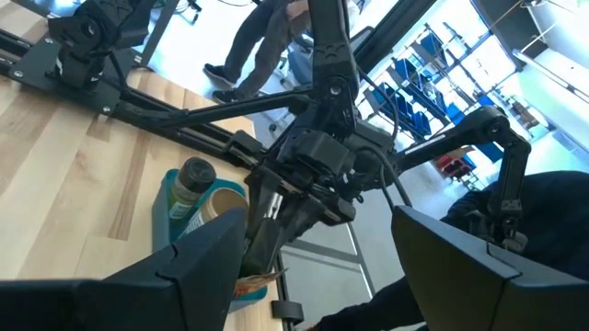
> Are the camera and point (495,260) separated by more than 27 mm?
Yes.
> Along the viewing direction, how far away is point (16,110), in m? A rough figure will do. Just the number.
0.39
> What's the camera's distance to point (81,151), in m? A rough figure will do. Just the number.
0.41
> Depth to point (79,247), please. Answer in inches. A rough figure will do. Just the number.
13
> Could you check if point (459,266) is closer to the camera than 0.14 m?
Yes.
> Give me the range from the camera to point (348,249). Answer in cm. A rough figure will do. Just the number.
214
